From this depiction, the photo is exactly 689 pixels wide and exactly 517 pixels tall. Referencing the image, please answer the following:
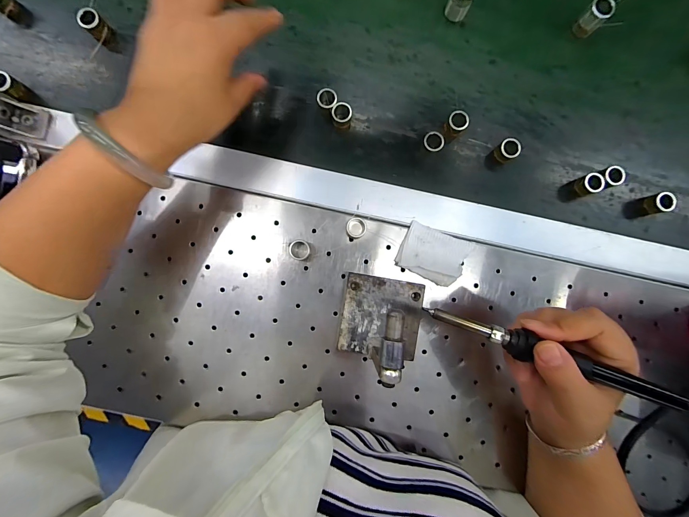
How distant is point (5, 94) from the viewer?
306 millimetres

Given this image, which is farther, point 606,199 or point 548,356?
point 606,199

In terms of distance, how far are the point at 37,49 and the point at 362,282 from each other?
1.388ft

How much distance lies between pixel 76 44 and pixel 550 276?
1.846ft

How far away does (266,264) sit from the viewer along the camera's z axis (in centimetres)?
32.2

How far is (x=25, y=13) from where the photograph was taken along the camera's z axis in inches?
13.14

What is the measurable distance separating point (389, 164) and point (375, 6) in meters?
0.180

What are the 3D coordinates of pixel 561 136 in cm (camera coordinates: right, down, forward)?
(23.7, -13.3, 34.2)

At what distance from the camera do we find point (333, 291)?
32.3cm

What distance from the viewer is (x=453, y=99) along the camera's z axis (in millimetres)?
340

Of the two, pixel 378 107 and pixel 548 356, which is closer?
pixel 548 356

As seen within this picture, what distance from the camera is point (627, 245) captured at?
336mm

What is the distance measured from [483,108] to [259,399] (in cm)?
39.3

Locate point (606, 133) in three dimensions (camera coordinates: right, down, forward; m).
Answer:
(0.291, -0.138, 0.347)

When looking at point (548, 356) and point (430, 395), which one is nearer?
point (548, 356)

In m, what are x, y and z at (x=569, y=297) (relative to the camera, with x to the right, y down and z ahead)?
(0.241, 0.042, 0.333)

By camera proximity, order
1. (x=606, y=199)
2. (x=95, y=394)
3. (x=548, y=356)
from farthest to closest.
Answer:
(x=606, y=199), (x=95, y=394), (x=548, y=356)

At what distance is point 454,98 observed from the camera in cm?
34.1

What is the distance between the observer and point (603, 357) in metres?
0.214

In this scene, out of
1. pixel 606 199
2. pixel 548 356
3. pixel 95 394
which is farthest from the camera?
pixel 606 199

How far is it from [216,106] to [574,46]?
39.3 cm

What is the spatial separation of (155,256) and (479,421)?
378 millimetres

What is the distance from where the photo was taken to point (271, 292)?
12.64 inches
